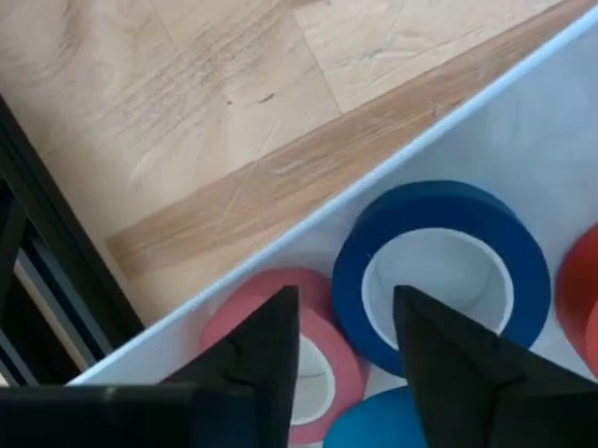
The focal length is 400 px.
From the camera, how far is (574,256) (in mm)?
123

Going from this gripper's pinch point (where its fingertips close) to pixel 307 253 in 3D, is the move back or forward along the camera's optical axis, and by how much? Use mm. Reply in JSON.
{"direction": "forward", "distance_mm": 36}

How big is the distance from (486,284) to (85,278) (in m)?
0.159

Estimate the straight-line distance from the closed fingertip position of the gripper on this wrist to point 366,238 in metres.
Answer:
0.019

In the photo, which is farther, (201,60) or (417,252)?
(201,60)

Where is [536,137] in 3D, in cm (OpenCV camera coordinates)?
(7.1, -2.6, 11.8)

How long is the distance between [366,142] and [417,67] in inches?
1.15

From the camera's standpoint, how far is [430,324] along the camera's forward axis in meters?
0.080

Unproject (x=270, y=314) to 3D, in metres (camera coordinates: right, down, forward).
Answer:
(-0.006, 0.019, 0.084)

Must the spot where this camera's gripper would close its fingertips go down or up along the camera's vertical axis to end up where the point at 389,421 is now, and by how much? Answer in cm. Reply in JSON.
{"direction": "down", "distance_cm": 4.4}

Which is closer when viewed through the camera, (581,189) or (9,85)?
(581,189)

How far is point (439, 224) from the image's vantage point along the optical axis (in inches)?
4.37

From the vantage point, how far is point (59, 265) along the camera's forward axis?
166mm

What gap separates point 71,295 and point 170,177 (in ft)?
0.211

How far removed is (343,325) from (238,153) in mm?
78

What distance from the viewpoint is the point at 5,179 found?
0.516ft

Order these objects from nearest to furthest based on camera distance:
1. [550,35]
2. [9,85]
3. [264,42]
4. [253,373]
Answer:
[253,373], [550,35], [264,42], [9,85]

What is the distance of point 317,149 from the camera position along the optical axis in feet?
0.492

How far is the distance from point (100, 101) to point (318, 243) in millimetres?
113

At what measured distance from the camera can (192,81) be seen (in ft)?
0.517

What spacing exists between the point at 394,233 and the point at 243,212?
2.91 inches

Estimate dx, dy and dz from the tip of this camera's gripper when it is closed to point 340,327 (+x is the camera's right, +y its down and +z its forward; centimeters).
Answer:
(0.1, 1.3, 2.1)

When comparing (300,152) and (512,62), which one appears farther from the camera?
(300,152)

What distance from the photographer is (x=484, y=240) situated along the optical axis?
0.109 m

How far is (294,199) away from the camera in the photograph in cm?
15.9

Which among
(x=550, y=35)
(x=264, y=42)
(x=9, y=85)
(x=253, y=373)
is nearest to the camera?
(x=253, y=373)

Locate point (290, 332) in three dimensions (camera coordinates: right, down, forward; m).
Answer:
(-0.002, 0.023, 0.084)
